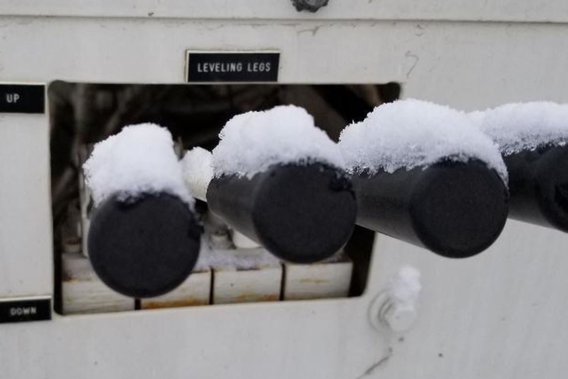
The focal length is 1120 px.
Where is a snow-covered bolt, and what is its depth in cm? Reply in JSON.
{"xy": [398, 302], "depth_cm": 47.1}
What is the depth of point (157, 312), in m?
0.456
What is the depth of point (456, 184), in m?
0.293
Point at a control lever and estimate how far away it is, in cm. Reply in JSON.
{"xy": [141, 213], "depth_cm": 29.1}
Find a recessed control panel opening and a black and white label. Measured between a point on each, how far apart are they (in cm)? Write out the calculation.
Recessed control panel opening: pixel (218, 240), depth ≈ 47.5 cm
Black and white label: pixel (231, 67), depth ≈ 41.7 cm
Offset across the image ≈ 6.6 cm
Depth offset = 47.5 − 41.7 = 5.8 cm
Straight-line distance = √(offset across the image² + depth offset²) = √(6.6² + 5.8²) = 8.8 cm
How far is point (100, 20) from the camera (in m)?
0.402
